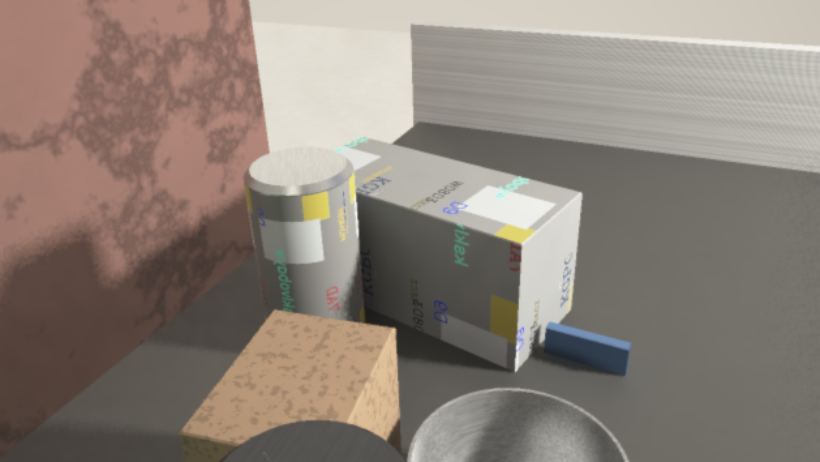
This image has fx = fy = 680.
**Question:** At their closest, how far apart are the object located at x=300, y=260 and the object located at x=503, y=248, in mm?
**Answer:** 5

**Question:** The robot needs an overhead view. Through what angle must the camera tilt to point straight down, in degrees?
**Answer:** 61

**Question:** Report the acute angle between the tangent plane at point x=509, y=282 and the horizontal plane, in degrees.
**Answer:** 90

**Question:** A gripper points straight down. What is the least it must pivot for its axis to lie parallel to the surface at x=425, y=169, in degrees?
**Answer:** 90

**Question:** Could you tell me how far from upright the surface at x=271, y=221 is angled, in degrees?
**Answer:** 0

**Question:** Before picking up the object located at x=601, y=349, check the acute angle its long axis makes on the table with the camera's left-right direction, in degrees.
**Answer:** 27

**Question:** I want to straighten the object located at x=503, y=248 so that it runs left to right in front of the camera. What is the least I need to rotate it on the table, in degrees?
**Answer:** 37

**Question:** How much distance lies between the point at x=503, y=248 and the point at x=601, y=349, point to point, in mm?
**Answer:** 93

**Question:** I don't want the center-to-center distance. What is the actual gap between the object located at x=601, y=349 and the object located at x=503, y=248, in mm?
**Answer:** 5

